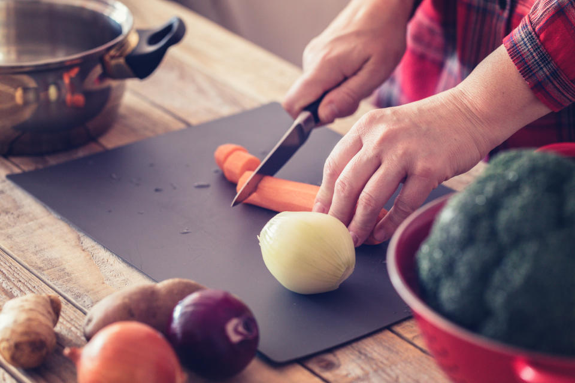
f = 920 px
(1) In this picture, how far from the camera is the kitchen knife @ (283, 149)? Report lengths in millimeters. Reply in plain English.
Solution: From the viewpoint of this photo, the kitchen knife @ (283, 149) is 905 millimetres away.
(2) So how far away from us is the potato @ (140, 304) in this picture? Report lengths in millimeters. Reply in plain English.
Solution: The potato @ (140, 304) lies at roughly 662 millimetres from the camera.
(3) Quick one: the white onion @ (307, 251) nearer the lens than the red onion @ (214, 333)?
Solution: no
